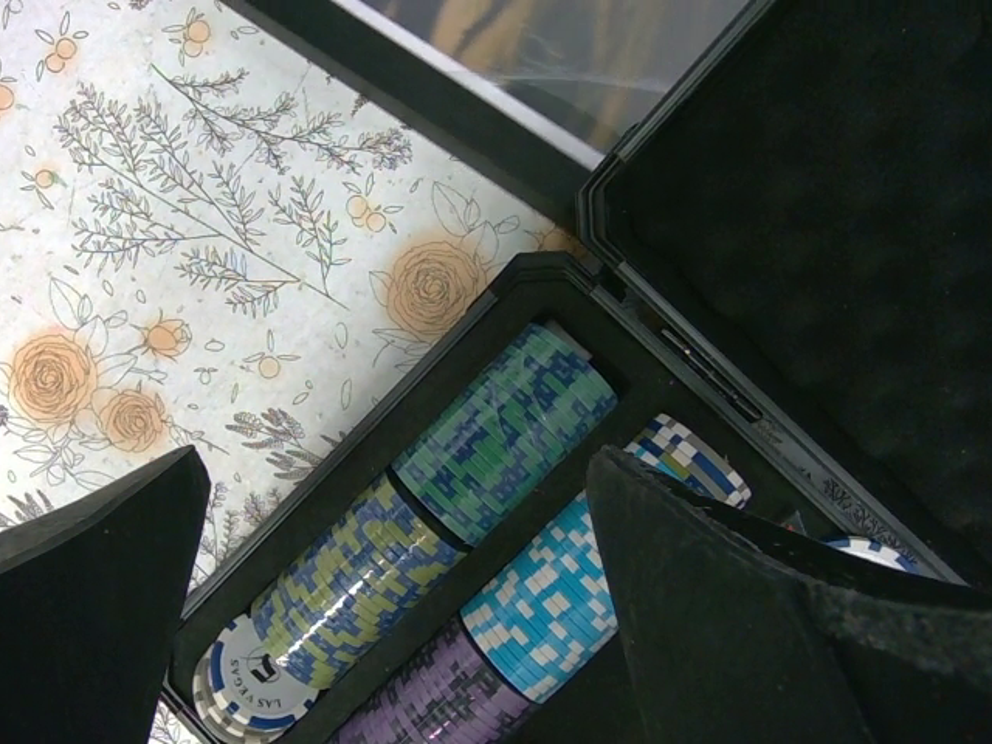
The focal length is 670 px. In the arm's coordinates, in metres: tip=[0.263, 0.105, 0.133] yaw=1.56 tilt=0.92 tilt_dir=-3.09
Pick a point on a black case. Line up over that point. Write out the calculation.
Black case: at (805, 309)
Going straight down, the gripper lands at: (417, 443)
Offset right in the image: about 0.124 m
Offset up in the image: about 0.042 m
Image right, in the arm's axes = (cos(yaw), sin(yaw)) = (cos(1.56), sin(1.56)) = (0.011, 1.000)
Image up, in the arm's axes = (-sin(yaw), cos(yaw)) = (-1.000, 0.011)
Move = offset right * image right + offset up * image up = 0.124 * (0.011, 1.000) + 0.042 * (-1.000, 0.011) = (-0.041, 0.124) m
Target = tip + move = (0.263, 0.105) + (-0.041, 0.124) = (0.222, 0.229) m
Length of the move = sqrt((-0.041)^2 + 0.124^2) = 0.131 m
Lined up already (within 0.02 m)? 0.131 >= 0.02, so no
